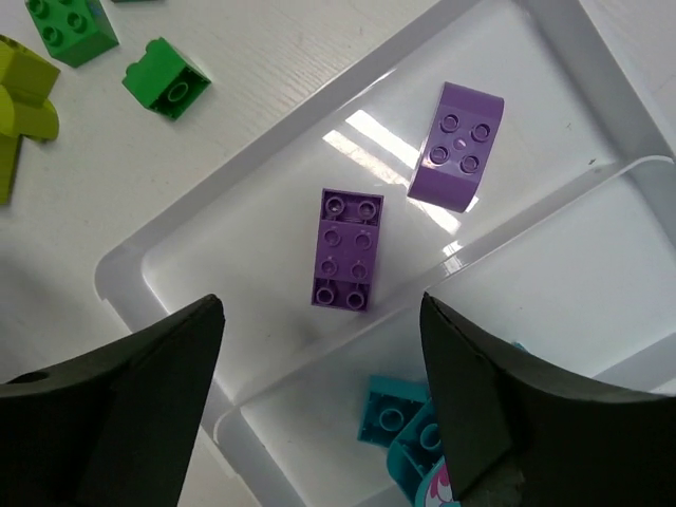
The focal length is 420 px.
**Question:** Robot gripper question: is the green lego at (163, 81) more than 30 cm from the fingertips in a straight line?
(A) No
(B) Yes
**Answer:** (A) No

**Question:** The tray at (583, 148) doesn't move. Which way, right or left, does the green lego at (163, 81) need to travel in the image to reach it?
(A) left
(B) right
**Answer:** (B) right

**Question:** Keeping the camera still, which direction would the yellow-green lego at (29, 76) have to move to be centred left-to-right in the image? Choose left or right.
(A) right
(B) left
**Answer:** (A) right

